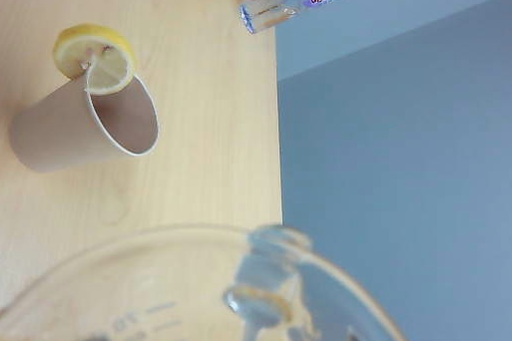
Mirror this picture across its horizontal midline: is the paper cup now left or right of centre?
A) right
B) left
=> B
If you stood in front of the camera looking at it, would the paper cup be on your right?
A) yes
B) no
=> A
